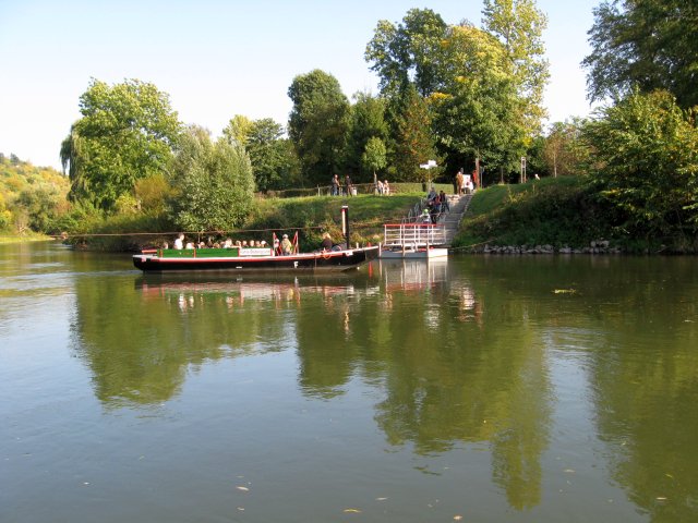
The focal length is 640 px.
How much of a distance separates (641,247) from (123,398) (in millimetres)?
30106

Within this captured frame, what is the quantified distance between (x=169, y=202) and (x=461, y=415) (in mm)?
42486

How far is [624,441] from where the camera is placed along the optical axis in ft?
23.2

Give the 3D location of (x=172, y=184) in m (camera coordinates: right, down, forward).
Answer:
(-13.02, -5.68, 47.12)

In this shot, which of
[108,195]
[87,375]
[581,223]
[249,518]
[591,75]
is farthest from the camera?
[108,195]

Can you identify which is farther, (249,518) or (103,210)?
(103,210)

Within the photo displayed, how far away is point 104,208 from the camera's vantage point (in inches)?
2527

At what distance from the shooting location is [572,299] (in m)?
17.3

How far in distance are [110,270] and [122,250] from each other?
2283cm

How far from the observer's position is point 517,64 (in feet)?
187

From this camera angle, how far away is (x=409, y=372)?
10.2 m

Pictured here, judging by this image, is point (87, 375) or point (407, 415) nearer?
point (407, 415)

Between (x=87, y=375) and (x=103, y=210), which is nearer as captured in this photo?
(x=87, y=375)

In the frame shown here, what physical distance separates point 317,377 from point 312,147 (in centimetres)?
5107

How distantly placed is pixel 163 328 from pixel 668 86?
122 feet

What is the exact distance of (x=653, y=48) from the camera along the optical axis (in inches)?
1484

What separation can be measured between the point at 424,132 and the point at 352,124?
274 inches

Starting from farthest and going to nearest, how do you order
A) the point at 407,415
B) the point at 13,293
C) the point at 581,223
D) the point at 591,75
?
1. the point at 591,75
2. the point at 581,223
3. the point at 13,293
4. the point at 407,415

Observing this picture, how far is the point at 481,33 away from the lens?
178 feet

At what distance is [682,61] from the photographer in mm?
37938

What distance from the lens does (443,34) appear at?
60.8 m

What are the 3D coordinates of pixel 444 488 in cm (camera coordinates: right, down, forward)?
(91, 216, 605)

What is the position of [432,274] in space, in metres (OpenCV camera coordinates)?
(3.39, 0.51, 25.88)
